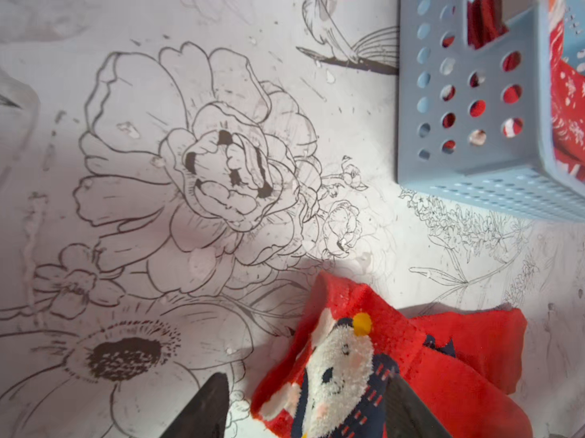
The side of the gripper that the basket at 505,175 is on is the right.
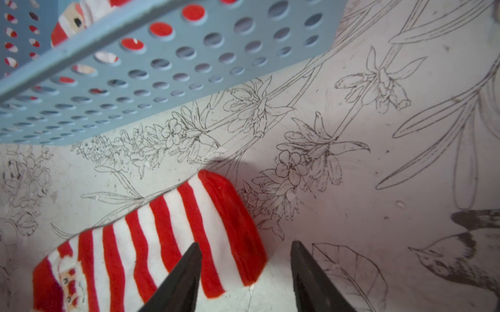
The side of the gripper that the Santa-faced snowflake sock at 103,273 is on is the left.
